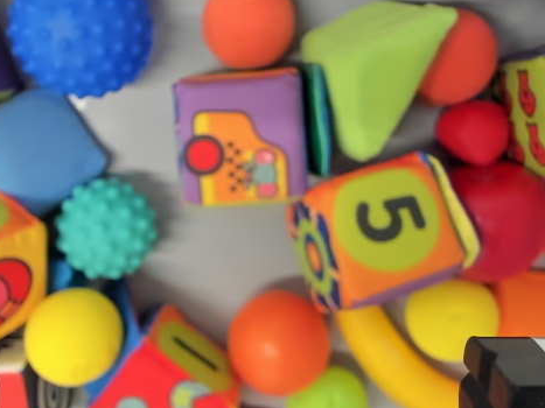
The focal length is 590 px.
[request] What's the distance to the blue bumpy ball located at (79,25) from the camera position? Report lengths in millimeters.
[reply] 334 mm.
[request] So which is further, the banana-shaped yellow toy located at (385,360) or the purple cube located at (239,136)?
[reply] The banana-shaped yellow toy is the more distant one.
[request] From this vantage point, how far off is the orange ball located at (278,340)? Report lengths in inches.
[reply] The orange ball located at (278,340) sits about 15.4 in away.
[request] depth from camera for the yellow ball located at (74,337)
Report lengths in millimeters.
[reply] Around 369 mm.
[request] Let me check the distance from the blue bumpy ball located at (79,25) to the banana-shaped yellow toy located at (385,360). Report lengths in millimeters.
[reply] Somewhere around 305 mm.
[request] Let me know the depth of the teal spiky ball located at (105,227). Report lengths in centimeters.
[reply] The depth is 38.2 cm.
